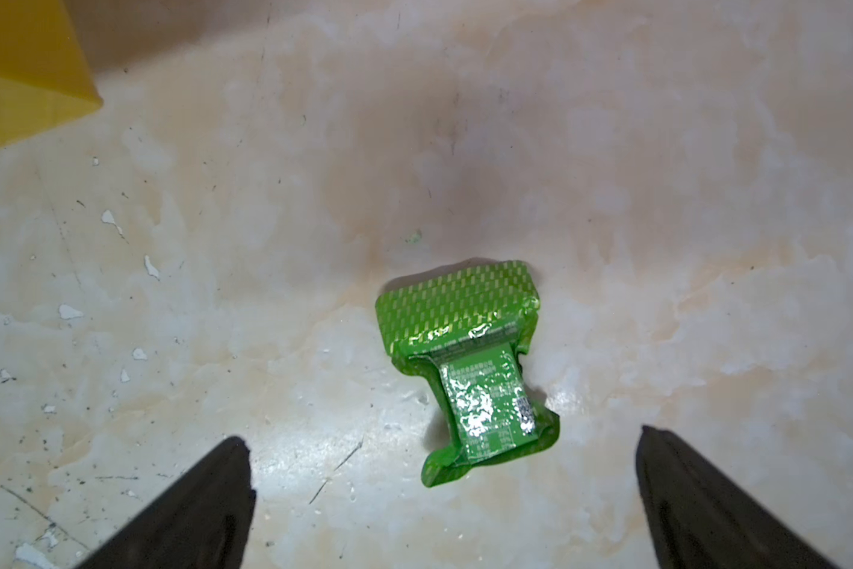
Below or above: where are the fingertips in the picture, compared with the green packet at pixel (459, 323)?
below
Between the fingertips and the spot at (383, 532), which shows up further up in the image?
the fingertips
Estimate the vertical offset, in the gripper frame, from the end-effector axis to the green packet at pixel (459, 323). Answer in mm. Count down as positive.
25
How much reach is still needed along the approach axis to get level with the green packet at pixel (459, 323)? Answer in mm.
77
